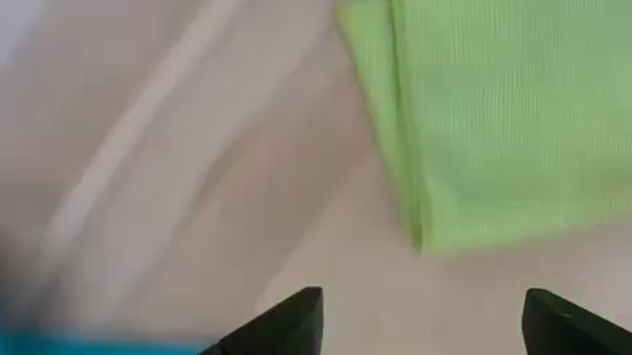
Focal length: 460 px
gripper to the lime green towel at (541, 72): go left or go right?
Answer: right
How much more forward travel do the fingers need to be level with the lime green towel?
Answer: approx. 143 mm
End effector frame, image vertical: up or down toward the lime green towel?
Answer: up
